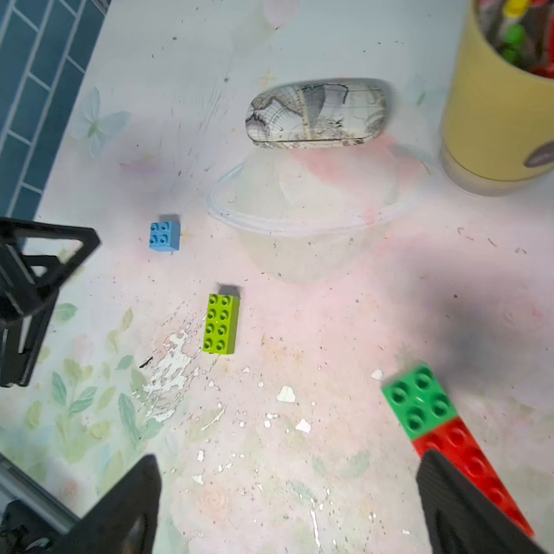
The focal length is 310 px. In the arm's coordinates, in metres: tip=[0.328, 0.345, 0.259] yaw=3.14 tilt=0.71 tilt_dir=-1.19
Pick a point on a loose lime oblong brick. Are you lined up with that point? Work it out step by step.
Loose lime oblong brick: pixel (220, 324)
Going straight down, the gripper lands at: (356, 381)
Offset right in the image ≈ -0.151 m
Offset up in the image ≈ 0.056 m
Image right, in the arm's axes = (cos(yaw), sin(yaw)) = (cos(3.14), sin(3.14)) = (-1.000, 0.002)
Image up, in the arm's axes = (-sin(yaw), cos(yaw)) = (-0.002, -1.000)
Move = offset right × image right + offset up × image up = -0.151 × (-1.000, 0.002) + 0.056 × (-0.002, -1.000) = (0.151, -0.056) m
Target = tip + move = (0.328, 0.345) + (0.151, -0.056) = (0.479, 0.289) m
Length of the move = √(0.151² + (-0.056)²) = 0.161 m
Lined up (within 0.02 m)? 0.161 ≥ 0.02, so no
